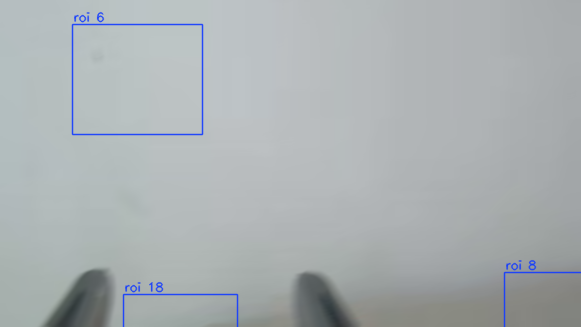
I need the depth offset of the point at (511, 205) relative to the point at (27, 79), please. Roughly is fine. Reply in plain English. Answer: From the viewpoint, the point at (511, 205) is farther than the point at (27, 79) by approximately 18 cm.
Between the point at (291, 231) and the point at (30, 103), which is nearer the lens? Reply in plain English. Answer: For the point at (30, 103) versus the point at (291, 231), closer to the camera is the point at (30, 103).
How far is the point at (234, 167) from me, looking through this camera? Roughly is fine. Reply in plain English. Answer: The distance from the camera to the point at (234, 167) is 54 cm.
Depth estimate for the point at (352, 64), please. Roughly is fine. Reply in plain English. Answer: Seen from the camera, the point at (352, 64) lies at a depth of 53 cm.
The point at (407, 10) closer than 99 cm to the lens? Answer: Yes
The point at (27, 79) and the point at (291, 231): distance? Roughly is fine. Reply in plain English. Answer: The point at (27, 79) and the point at (291, 231) sit about 34 cm from each other.
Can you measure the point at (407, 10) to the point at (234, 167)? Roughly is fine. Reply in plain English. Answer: As the crow flies, the point at (407, 10) to the point at (234, 167) is 23 cm.
